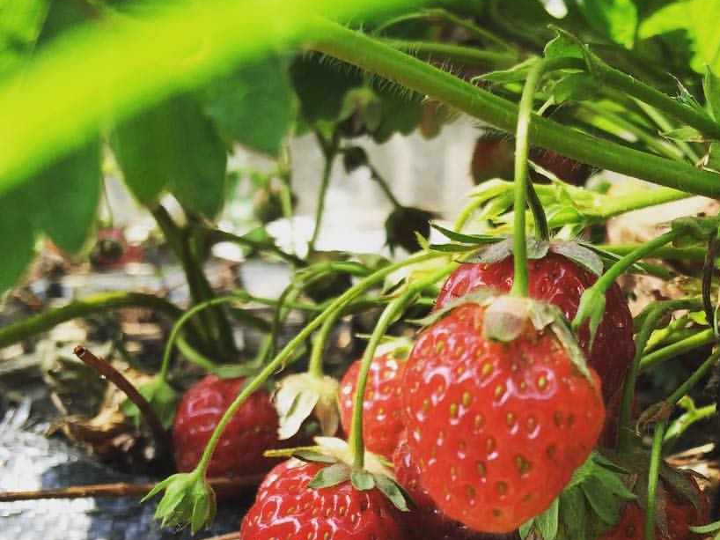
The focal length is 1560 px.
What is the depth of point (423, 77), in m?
0.253
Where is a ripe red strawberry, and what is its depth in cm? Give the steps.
Pixel: (498, 411)
Opposite edges: (492, 531), (506, 295)
Size in pixels = √((506 - 492)² + (531 - 295)²) = 236 px
Physical size ≈ 3.6 cm
Distance from the camera = focal length × physical size / size in pixels = 1560 × 3.6 / 236 = 23.8 cm
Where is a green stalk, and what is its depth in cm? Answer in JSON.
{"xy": [576, 139], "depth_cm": 27.2}
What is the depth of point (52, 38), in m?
0.226
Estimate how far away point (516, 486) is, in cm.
23.8
